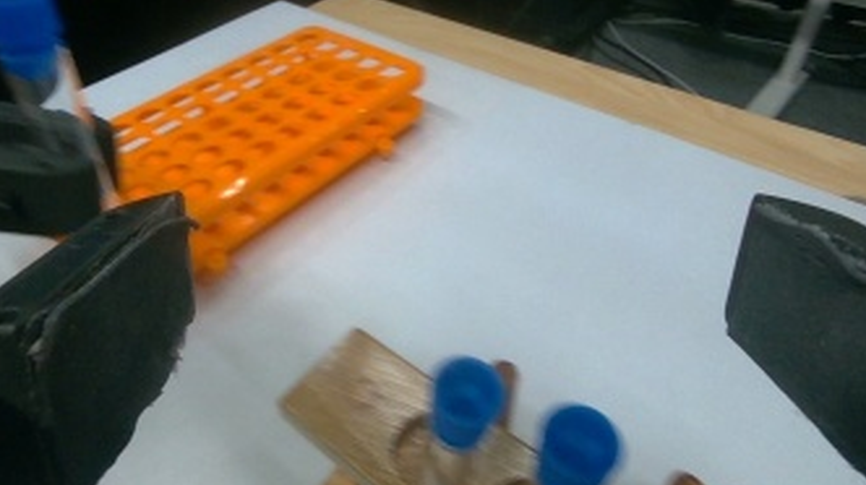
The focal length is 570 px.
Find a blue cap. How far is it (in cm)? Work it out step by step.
Location: (580, 449)
Edge pixels: (541, 447), (616, 458)
Size in the image = √((616 − 541)² + (458 − 447)²) = 76 px
Real size ≈ 1.5 cm
Depth = focal length × real size / size in the image = 570 × 1.5 / 76 = 11.2 cm
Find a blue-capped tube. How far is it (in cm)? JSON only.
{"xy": [468, 389], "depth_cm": 12.5}
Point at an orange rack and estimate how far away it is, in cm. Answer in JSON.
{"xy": [264, 126], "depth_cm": 35.7}
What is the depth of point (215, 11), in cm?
131.2
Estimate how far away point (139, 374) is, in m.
0.072
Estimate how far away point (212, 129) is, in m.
0.358
